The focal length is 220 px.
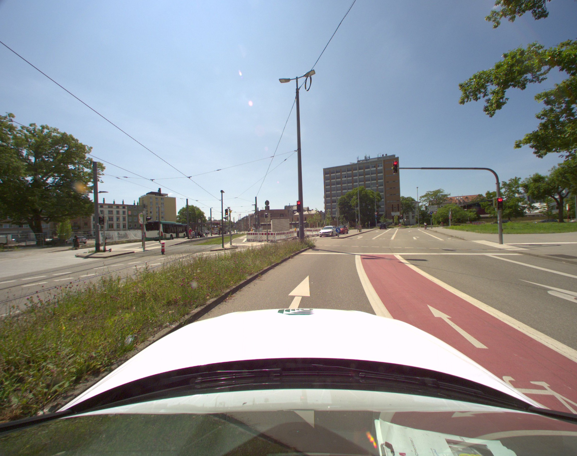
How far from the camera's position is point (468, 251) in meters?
11.7

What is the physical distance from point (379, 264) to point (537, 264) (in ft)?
18.2

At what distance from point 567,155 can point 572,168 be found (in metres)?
1.65

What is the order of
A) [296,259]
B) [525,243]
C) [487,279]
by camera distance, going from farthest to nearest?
[525,243], [296,259], [487,279]

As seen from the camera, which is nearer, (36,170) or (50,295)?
(50,295)

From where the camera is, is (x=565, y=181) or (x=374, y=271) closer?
(x=374, y=271)

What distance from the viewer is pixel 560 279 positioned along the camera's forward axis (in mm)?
5860

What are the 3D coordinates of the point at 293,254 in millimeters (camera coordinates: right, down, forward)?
(61, 1411, 11073)

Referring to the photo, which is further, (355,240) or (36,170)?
(36,170)

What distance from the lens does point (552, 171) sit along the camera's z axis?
1521 inches

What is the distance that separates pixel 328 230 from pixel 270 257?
21.0 m

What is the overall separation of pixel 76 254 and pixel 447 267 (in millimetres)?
25317

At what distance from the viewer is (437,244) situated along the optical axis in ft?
52.4

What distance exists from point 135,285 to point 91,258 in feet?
41.8

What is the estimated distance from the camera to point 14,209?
32.1m

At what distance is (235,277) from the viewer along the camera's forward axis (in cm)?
552

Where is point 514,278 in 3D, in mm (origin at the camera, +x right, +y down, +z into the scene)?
(6188, 1427, 6029)

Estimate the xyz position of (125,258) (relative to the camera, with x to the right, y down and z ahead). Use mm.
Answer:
(-10568, 1968, 13641)

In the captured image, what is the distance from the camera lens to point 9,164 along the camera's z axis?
97.3ft

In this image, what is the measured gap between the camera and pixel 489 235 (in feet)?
67.9

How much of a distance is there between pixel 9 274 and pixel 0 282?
2.53 meters

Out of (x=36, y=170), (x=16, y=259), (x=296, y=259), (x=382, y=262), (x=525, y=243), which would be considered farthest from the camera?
(x=36, y=170)

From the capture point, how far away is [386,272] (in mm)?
7004
